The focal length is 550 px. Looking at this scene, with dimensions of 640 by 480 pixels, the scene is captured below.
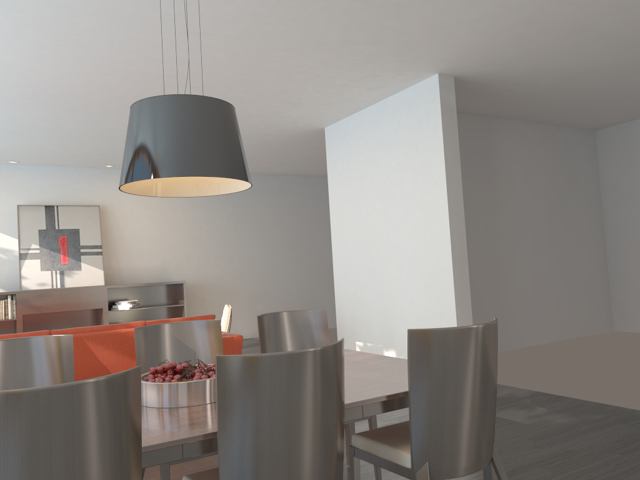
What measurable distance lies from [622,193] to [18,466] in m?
8.93

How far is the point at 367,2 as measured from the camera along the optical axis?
407 cm

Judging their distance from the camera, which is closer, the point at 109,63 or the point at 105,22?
the point at 105,22

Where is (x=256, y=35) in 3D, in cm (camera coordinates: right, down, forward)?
(-52, -163, 452)

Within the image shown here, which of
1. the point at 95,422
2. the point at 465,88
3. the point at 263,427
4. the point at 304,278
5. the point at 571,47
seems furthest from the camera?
the point at 304,278

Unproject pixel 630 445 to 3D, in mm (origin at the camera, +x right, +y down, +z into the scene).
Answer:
(1947, 1316, 3470)

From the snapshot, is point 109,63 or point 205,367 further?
point 109,63

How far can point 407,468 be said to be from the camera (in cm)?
215

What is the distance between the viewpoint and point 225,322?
6651mm

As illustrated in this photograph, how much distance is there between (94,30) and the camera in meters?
4.26

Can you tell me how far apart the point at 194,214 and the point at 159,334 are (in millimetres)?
7314

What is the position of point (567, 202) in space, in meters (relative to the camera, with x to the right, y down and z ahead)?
(3.69, -0.48, 8.25)

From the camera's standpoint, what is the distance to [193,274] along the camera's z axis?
1005 cm

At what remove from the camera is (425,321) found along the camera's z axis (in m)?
5.92

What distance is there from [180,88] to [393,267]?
3020 millimetres

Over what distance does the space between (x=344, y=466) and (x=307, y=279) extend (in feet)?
25.8

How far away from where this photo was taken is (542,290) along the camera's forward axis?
780 centimetres

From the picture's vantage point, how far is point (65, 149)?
7.94 metres

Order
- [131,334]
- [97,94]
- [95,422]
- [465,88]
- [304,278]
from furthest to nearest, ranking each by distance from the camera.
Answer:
1. [304,278]
2. [465,88]
3. [97,94]
4. [131,334]
5. [95,422]

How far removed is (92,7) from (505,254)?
18.9 ft

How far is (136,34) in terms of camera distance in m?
4.37

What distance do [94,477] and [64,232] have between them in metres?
8.20

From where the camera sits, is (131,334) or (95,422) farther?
(131,334)
